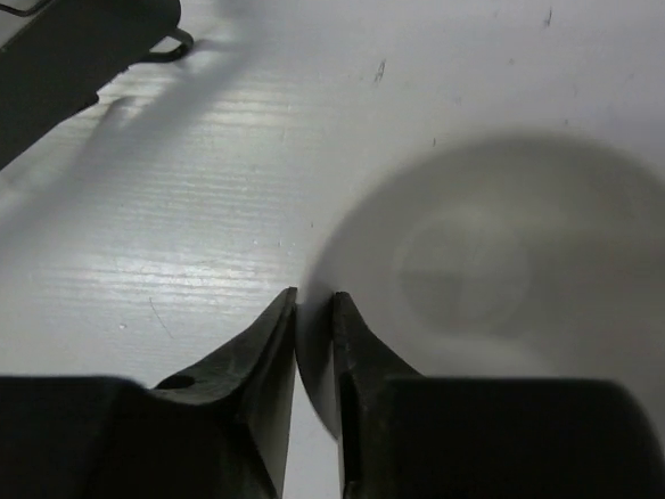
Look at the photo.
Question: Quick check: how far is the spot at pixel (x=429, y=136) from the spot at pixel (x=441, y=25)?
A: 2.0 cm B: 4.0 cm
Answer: B

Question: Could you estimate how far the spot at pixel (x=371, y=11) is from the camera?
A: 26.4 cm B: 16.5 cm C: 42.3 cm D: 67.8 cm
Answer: B

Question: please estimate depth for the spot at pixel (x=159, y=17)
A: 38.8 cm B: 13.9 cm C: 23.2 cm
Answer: B

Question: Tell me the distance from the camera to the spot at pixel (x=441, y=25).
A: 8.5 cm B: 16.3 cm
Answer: B

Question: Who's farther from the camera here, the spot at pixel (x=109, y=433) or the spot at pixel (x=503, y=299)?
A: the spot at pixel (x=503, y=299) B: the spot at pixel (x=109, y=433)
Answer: A

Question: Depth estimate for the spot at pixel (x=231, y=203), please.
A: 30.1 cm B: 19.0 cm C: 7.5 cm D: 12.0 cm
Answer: B

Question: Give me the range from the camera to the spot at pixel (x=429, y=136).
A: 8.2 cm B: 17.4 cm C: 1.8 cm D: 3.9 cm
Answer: B

